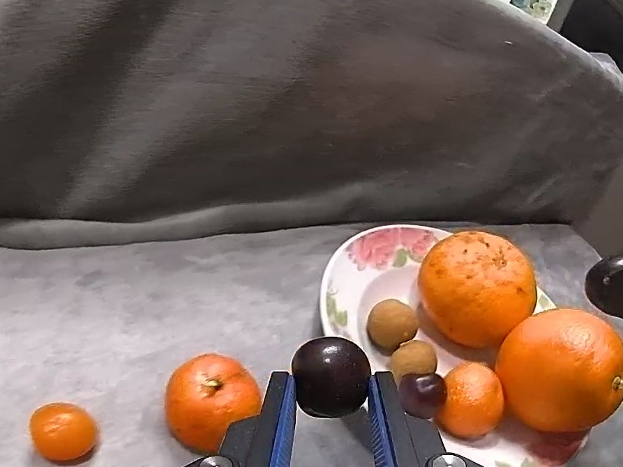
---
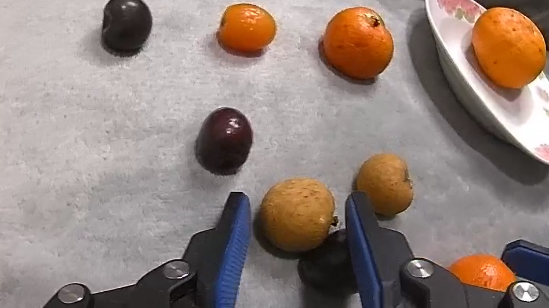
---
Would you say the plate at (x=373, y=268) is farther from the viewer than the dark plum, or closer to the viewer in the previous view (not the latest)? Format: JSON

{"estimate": "farther"}

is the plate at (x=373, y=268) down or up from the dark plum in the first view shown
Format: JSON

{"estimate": "up"}

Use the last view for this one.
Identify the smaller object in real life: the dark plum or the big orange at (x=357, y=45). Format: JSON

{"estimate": "dark plum"}

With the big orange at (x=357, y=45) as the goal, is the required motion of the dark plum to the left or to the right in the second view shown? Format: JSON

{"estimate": "right"}

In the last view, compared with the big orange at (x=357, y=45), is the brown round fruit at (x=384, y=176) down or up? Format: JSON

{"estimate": "down"}

